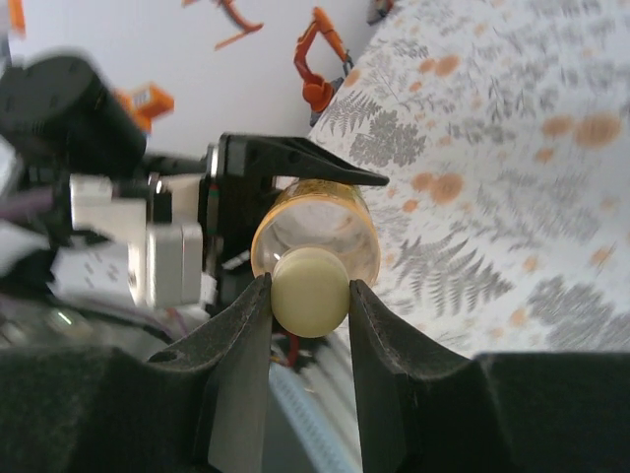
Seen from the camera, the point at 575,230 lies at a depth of 39 cm.
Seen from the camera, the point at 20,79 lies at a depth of 21 cm.
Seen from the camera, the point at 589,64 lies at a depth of 45 cm.
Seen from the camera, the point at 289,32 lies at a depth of 76 cm.
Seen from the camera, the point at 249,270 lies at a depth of 24 cm.
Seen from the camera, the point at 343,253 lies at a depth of 18 cm.
